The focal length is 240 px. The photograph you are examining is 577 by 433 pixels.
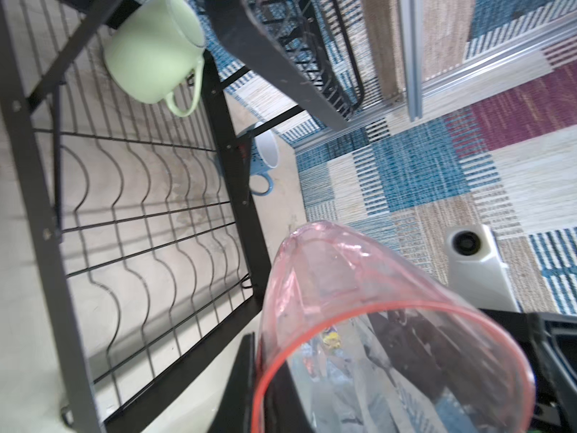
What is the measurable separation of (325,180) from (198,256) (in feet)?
2.013

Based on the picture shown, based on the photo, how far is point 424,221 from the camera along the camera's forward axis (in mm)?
722

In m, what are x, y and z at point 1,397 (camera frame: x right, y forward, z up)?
(-0.212, 0.159, -0.126)

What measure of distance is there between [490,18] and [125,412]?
902 mm

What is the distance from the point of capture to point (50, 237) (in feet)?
0.544

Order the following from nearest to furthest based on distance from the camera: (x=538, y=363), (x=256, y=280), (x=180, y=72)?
(x=538, y=363), (x=180, y=72), (x=256, y=280)

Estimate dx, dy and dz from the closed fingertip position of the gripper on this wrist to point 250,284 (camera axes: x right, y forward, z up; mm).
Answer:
(-62, 344, -68)

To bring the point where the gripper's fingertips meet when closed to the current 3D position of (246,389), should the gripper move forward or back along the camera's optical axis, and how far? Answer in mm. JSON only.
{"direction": "back", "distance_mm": 29}

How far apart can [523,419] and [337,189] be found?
784 mm

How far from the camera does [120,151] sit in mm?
272

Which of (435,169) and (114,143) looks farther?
(435,169)

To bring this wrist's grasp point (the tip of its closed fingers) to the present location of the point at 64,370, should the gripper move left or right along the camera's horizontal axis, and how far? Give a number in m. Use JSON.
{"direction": "left", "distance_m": 0.169}

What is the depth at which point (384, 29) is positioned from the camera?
0.549 m

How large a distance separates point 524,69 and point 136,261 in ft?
3.052

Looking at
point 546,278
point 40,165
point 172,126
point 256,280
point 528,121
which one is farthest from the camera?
point 528,121

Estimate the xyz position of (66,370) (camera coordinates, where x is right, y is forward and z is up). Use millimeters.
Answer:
(-175, 175, -114)

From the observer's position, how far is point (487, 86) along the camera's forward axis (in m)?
0.687

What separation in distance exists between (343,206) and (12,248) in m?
0.775

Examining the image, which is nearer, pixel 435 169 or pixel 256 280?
pixel 256 280

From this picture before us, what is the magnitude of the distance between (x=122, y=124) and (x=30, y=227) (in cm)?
15.7

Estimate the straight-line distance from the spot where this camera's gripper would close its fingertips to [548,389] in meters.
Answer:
0.224

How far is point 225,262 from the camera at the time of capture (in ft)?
1.297

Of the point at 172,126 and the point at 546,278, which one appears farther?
the point at 546,278

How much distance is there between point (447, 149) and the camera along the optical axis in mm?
714

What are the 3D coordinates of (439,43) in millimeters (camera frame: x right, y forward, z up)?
(356, 610, 387)

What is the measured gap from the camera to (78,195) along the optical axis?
0.224 m

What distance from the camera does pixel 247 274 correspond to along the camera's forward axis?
1.433 ft
